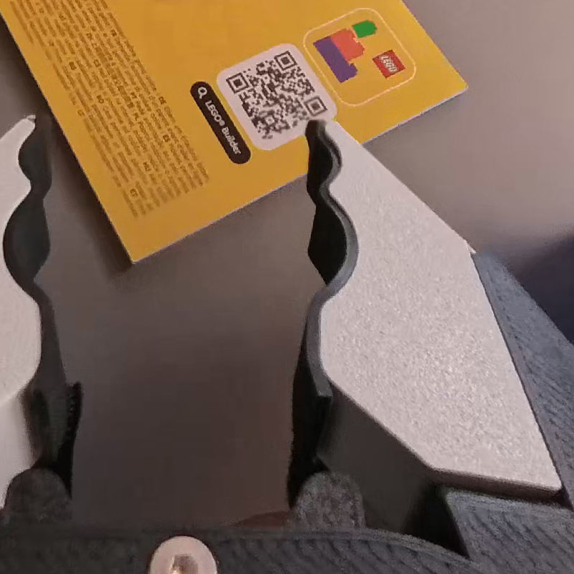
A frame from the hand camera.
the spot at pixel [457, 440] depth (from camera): 7.5 cm
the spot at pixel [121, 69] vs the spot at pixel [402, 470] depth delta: 9.6 cm
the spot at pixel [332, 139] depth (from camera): 12.5 cm
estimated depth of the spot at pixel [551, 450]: 7.7 cm
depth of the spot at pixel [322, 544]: 6.0 cm
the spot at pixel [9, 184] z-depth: 9.7 cm
